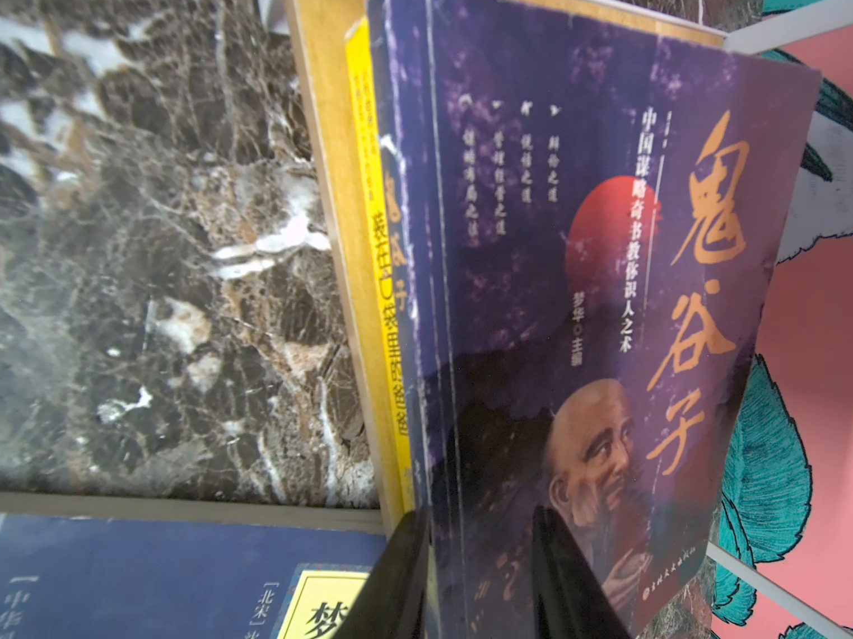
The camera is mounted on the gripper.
Input: After the navy book at <41, 574> and the purple book at <590, 155> trade places, the navy book at <41, 574> ends up on which side of where it started in the image, right or left?
A) left
B) right
Output: B)
Input: If this photo were flipped horizontally, which side would the navy book at <41, 574> be on, right or left?
A) left
B) right
Output: B)
Input: If each half of the frame held a separate inventory, which half's inventory, left or right, would be missing the purple book at <590, 155>?
A) right
B) left
Output: B)
